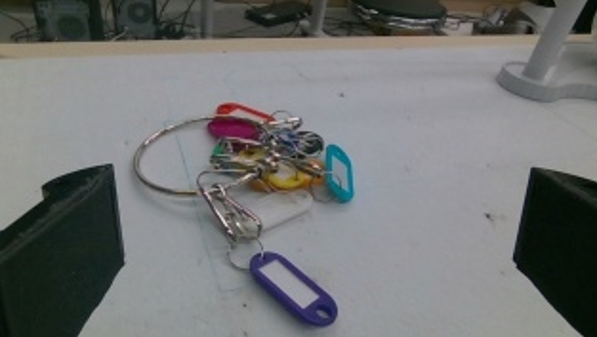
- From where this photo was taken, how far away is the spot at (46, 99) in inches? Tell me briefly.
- Around 11.4 in.
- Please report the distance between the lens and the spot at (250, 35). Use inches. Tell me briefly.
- Close to 83.2 in.
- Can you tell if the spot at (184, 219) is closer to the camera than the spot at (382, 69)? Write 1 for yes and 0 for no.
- 1
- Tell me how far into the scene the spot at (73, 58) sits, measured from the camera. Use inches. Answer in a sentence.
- I'd say 13.6 in.
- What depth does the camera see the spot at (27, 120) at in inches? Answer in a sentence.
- The camera is 10.6 in from the spot at (27, 120).
